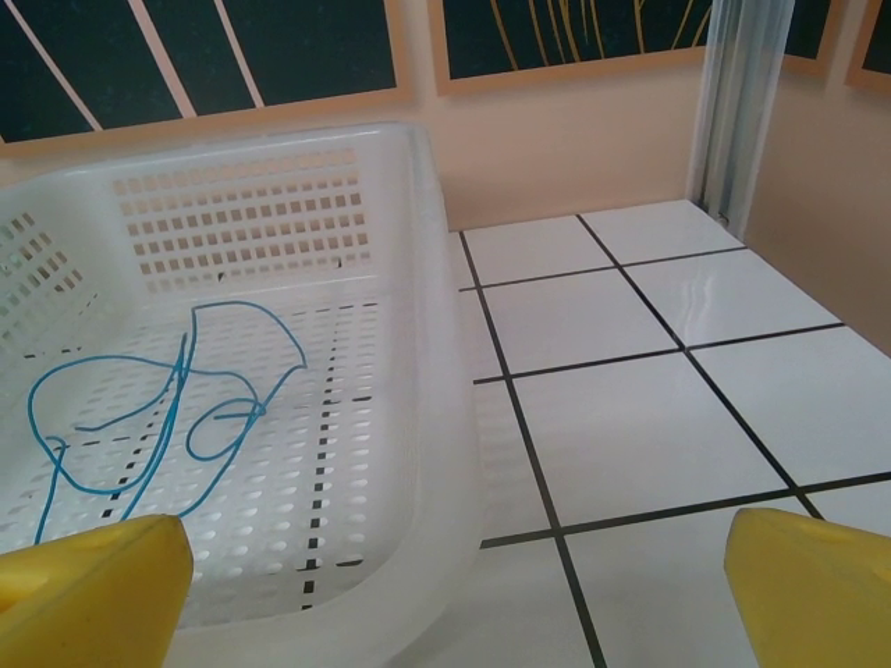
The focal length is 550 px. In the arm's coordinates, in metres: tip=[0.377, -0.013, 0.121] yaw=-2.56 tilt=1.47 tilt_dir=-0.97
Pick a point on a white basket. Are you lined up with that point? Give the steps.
White basket: pixel (336, 539)
Spot straight below the gripper: (463, 577)
Gap right in the picture ~ -0.060 m
Gap up in the picture ~ 0.085 m
Picture right, in the arm's axes = (cos(yaw), sin(yaw)) = (cos(-2.56), sin(-2.56)) = (-0.836, -0.549)
Picture up, in the arm's axes = (-sin(yaw), cos(yaw)) = (0.549, -0.836)
Move = gap right * picture right + gap up * picture up = -0.060 * (-0.836, -0.549) + 0.085 * (0.549, -0.836) = (0.097, -0.038) m
Goal = tip + move = (0.377, -0.013) + (0.097, -0.038) = (0.474, -0.051) m
Distance to move = sqrt(0.097**2 + (-0.038)**2) = 0.104 m
Lined up (within 0.02 m)? 0.104 >= 0.02, so no
